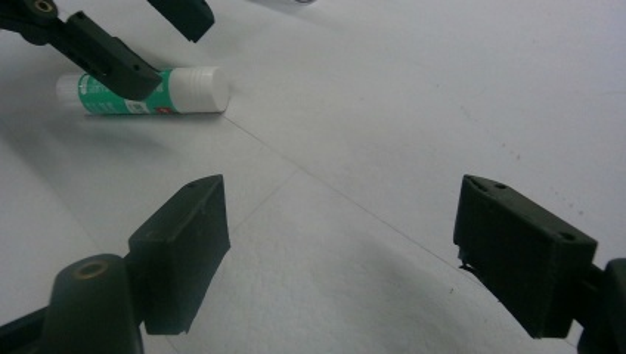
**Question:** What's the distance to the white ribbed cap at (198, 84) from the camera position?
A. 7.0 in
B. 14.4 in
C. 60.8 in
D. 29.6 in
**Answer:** A.

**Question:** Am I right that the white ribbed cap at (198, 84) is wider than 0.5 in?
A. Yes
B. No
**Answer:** A.

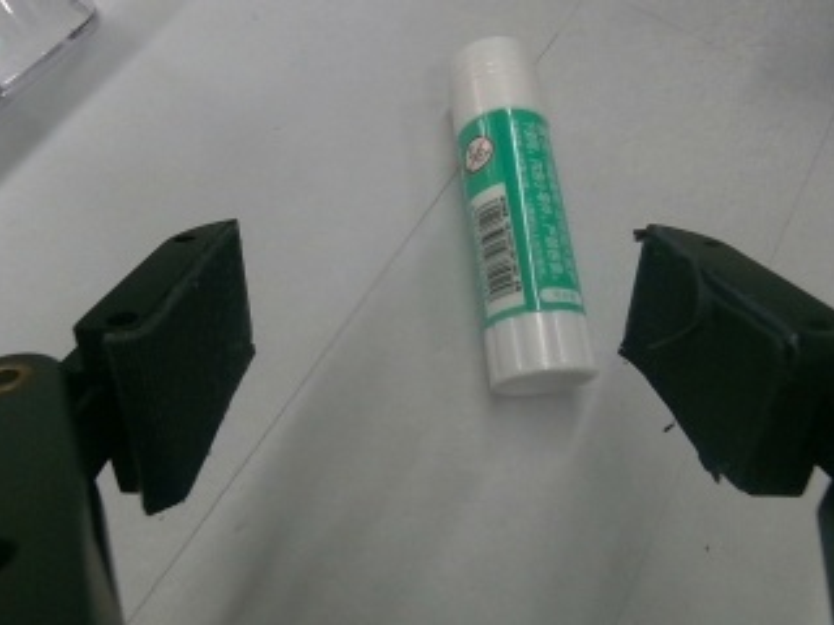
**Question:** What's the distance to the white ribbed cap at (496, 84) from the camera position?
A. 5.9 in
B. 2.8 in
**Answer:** A.

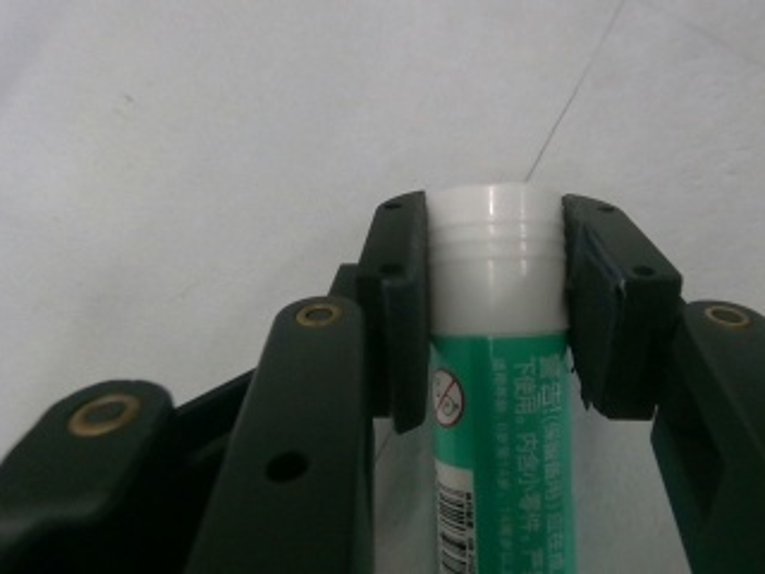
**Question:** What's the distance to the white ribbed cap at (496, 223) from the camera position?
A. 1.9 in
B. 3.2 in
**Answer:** B.

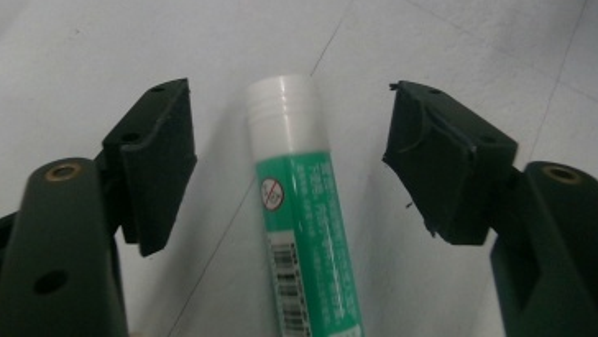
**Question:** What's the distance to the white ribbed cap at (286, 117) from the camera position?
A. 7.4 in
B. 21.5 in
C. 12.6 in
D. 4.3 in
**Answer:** D.

